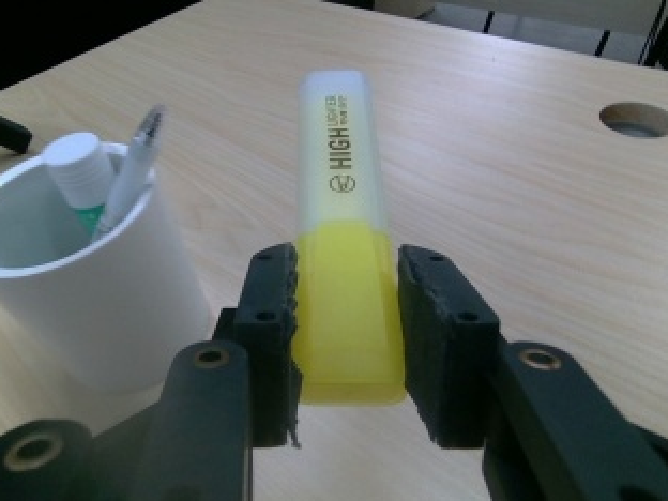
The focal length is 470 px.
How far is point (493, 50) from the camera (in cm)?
44.5
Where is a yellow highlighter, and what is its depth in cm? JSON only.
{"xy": [347, 339], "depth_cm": 9.3}
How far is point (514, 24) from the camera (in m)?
1.995
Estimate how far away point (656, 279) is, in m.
0.246
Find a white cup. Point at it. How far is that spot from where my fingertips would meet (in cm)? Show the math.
Where the fingertips would meet: at (342, 283), depth ≈ 11.2 cm
White cup: at (105, 296), depth ≈ 18.8 cm
Forward = object depth - fingertip depth = 18.8 - 11.2 = 7.6 cm
Right of the fingertips ≈ -9.0 cm
Down from the fingertips ≈ 1.0 cm
Distance = sqrt(forward^2 + right^2 + down^2) = sqrt(7.6^2 + (-9.0)^2 + 1.0^2) = 11.8 cm
